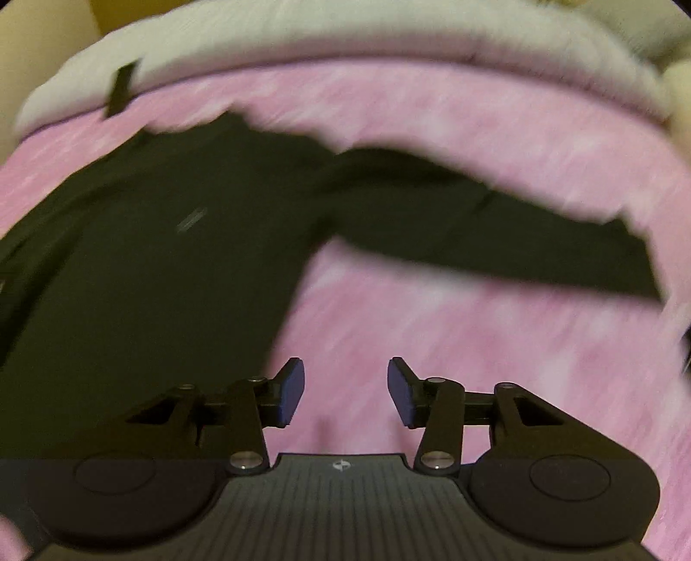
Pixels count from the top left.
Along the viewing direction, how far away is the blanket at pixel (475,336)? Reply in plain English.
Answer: That's 23.2cm.
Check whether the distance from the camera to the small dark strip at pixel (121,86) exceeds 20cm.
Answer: yes
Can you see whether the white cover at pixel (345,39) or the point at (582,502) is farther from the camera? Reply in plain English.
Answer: Farther: the white cover at pixel (345,39)
